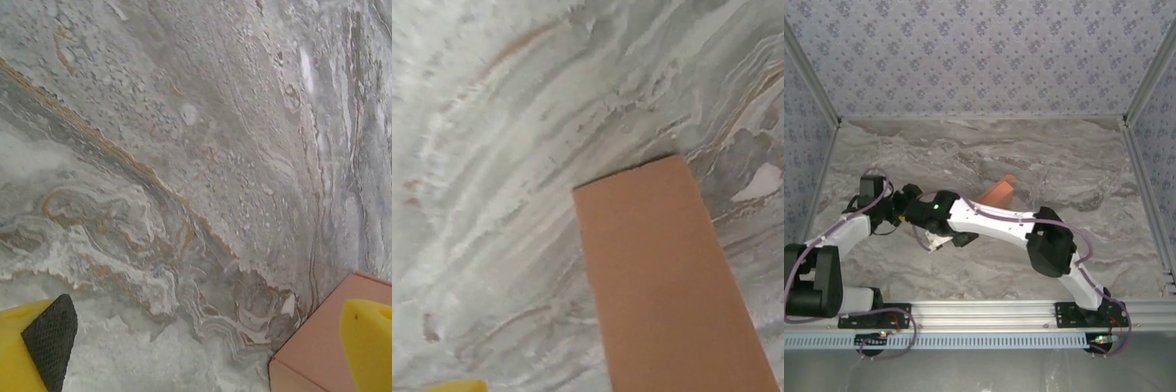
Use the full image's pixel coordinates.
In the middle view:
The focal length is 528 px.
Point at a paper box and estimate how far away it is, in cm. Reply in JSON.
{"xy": [672, 333], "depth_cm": 14.1}
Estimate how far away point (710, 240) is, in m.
0.157
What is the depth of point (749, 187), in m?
0.209
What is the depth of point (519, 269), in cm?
20.6
